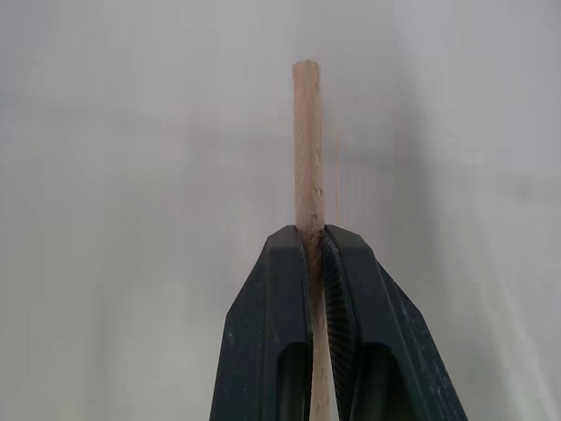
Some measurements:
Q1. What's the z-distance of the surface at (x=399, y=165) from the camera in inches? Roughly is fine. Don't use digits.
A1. seven inches

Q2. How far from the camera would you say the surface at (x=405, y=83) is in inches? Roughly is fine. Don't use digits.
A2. eight inches

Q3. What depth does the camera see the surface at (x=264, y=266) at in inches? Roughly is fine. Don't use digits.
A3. three inches

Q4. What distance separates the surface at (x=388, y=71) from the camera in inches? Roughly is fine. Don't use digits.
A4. eight inches

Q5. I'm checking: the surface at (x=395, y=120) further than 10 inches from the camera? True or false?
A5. false

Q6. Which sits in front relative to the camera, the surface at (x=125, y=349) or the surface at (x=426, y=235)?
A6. the surface at (x=125, y=349)

